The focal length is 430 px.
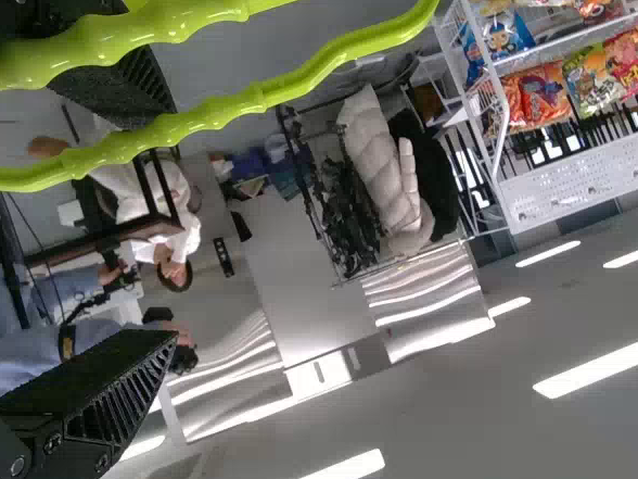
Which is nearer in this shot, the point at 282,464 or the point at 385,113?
the point at 282,464

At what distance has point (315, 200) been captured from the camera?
4.122 metres

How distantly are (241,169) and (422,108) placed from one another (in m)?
1.835

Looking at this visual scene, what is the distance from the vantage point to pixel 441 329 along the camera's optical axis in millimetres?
3836

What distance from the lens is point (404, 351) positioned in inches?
151.20

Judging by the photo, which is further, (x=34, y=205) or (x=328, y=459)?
(x=34, y=205)

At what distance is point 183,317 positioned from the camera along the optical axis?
149.47 inches

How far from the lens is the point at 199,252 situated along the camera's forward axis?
382.1 cm

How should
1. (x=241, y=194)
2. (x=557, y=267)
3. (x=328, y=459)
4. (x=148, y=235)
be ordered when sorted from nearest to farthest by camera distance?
(x=148, y=235) < (x=328, y=459) < (x=241, y=194) < (x=557, y=267)

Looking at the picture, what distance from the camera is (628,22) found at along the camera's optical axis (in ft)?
4.395

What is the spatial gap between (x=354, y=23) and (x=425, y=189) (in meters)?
1.351

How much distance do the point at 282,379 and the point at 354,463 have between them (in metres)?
1.161

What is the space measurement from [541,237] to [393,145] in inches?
262.80

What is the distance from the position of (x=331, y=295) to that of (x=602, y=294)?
2.867 metres

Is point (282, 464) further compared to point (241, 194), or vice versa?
point (241, 194)

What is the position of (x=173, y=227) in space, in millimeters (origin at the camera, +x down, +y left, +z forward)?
(-52, 621, 1825)

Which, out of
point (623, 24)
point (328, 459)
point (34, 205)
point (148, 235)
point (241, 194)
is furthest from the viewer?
point (241, 194)

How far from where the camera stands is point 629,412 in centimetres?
233.3

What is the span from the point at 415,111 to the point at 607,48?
2.317 meters

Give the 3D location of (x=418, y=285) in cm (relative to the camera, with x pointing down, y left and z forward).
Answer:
(40.6, -88.7, 380.4)

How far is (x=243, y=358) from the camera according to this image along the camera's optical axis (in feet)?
12.615

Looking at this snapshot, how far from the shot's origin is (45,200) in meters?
3.566

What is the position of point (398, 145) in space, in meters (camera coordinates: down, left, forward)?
(-0.715, -0.604, 3.199)
